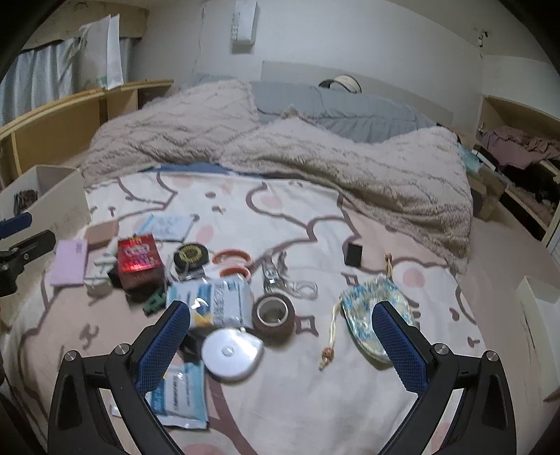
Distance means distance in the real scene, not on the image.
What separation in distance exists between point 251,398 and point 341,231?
289 millimetres

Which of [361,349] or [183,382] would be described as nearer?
[183,382]

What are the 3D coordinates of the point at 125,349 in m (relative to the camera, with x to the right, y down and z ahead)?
(-0.061, 0.042, 0.060)

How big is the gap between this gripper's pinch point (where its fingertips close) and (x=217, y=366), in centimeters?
10.0

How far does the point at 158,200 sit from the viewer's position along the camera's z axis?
403mm

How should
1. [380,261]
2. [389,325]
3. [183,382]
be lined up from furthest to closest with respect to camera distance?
[380,261] → [183,382] → [389,325]

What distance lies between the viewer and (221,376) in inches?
6.21

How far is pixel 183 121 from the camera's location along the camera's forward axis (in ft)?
1.896

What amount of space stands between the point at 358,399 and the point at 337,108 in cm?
87.6

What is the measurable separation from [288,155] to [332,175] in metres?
0.119

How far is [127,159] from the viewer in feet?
1.556

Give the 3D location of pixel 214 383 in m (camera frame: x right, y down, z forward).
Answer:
(-0.061, 0.130, 0.159)

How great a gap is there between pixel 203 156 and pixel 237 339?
1.883ft

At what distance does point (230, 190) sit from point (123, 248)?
256 mm

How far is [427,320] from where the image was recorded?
21.8cm

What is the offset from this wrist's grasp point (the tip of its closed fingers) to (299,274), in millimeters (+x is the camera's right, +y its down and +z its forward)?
(20, 5, 137)

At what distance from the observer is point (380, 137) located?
707 mm

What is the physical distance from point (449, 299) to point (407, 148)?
1.360ft

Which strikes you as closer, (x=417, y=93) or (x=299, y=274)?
(x=299, y=274)

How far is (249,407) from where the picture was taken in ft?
0.472

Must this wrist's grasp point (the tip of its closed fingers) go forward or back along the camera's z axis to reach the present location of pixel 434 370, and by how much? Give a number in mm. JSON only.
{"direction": "back", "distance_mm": 76}

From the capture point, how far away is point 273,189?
0.433 m

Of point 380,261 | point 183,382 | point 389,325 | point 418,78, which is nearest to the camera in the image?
point 389,325

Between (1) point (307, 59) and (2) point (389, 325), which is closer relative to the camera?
(2) point (389, 325)

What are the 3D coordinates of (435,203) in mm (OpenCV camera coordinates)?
(297, -73, 338)

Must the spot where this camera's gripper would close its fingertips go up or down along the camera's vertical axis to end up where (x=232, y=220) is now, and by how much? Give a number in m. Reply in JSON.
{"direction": "up", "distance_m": 0.072}

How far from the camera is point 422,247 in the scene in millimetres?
343
